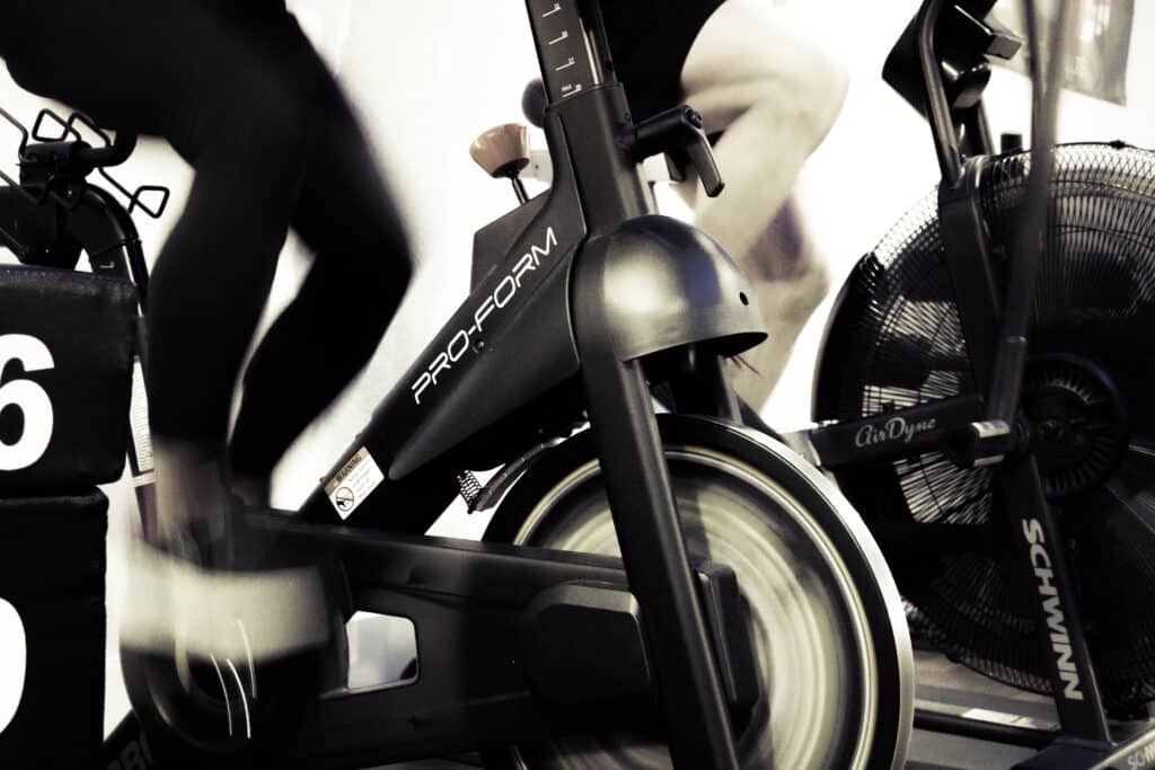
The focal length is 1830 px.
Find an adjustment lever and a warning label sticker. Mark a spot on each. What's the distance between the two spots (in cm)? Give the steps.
Adjustment lever: pixel (677, 143), depth ≈ 178.4 cm
Warning label sticker: pixel (353, 483), depth ≈ 200.3 cm
Gap across the image ≈ 48.4 cm
Depth gap = 200.3 - 178.4 = 21.9 cm
Straight-line distance = √(gap across the image² + depth gap²) = √(48.4² + 21.9²) = 53.1 cm
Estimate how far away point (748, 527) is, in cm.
185.1
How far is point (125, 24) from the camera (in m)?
2.252
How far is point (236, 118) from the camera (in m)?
2.133
